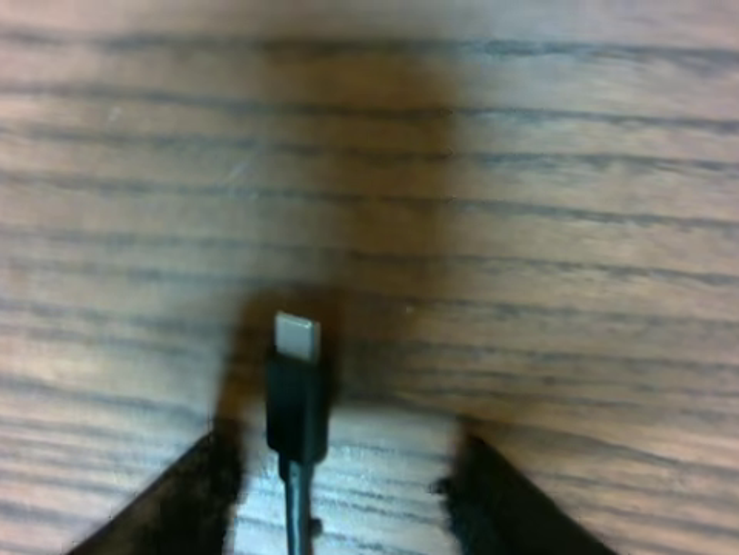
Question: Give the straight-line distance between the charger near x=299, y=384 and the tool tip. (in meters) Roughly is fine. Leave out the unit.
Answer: 0.02

